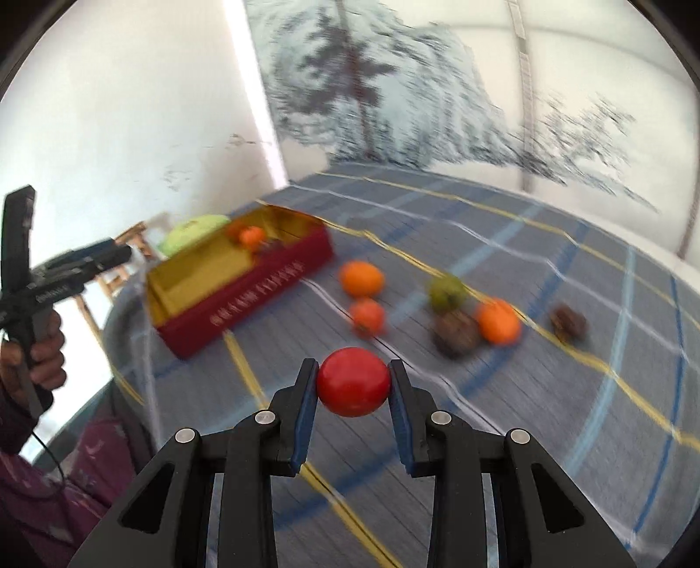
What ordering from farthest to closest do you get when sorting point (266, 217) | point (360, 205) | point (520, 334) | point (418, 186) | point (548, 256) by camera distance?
1. point (418, 186)
2. point (360, 205)
3. point (266, 217)
4. point (548, 256)
5. point (520, 334)

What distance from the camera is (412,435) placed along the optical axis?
0.07m

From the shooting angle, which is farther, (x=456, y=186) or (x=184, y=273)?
(x=456, y=186)

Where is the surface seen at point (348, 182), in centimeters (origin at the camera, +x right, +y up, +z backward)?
(-0.5, 27.4, -61.3)

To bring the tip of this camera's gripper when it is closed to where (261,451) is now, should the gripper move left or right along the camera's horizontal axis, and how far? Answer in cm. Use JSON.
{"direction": "left", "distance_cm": 2.6}

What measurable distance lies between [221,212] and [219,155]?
0.850 feet

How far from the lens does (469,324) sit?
196mm

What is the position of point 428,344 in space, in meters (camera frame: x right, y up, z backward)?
(0.066, -0.042, -0.218)

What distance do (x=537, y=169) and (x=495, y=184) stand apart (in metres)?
0.14

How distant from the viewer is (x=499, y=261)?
28.8 centimetres

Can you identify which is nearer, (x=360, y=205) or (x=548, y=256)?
(x=548, y=256)

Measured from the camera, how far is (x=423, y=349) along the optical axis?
21.4cm

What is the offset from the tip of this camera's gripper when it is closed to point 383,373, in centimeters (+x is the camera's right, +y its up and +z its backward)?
(1.2, 0.5, 2.5)

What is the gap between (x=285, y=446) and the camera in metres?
0.07

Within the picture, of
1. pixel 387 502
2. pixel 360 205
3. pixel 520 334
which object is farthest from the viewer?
pixel 360 205

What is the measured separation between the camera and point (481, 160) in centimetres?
59.3

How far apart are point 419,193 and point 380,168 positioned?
247 mm

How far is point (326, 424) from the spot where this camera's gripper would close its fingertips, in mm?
75

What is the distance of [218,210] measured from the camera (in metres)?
1.04

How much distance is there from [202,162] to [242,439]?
3.900 feet

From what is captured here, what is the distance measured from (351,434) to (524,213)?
44.1cm

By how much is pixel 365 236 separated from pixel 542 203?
14.72 inches

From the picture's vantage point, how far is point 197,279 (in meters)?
0.37

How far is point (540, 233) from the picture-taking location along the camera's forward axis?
0.32m

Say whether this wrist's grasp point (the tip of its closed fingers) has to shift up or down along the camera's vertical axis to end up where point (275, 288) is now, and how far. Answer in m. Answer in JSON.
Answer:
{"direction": "up", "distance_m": 0.044}

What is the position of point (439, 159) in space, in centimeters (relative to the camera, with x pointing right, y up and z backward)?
(25.3, 39.0, -67.2)

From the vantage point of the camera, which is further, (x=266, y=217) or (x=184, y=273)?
(x=266, y=217)
